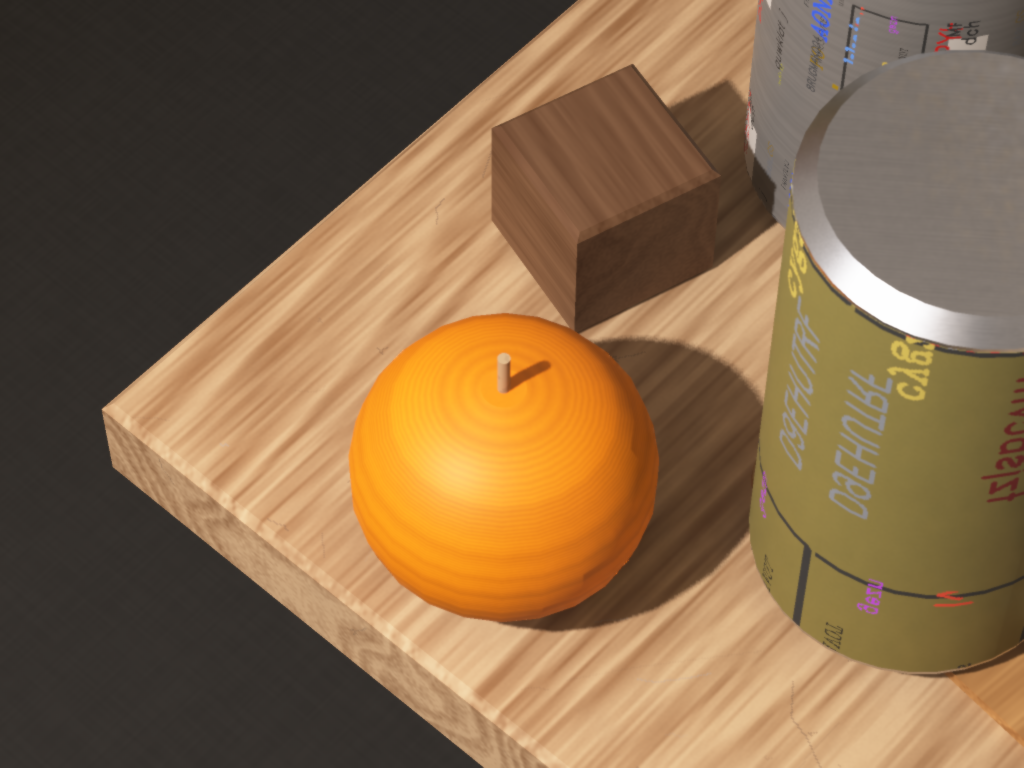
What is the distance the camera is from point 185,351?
2.215 feet

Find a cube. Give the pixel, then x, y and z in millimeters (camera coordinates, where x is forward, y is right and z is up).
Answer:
[604,197], at (654, 19, 39)

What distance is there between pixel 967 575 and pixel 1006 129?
0.091 meters

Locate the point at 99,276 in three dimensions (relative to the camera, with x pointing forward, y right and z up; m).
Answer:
(1.655, -0.218, 0.057)

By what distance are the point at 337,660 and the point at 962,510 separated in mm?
976

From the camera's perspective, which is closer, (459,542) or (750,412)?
(459,542)

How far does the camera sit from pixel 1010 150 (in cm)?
54.8

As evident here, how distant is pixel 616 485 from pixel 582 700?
1.99 inches

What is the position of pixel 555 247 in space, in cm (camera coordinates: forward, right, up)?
(66.2, 0.9, 2.9)

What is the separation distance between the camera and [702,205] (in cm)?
66.4

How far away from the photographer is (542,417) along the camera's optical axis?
59.9 centimetres

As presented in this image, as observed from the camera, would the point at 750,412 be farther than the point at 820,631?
Yes

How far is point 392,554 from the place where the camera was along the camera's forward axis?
0.610 meters

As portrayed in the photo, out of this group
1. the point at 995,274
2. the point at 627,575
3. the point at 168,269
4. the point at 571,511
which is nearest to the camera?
the point at 995,274

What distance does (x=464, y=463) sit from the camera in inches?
23.47

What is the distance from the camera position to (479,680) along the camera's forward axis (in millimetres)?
630

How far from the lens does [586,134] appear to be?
2.177ft

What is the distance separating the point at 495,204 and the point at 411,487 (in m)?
0.105
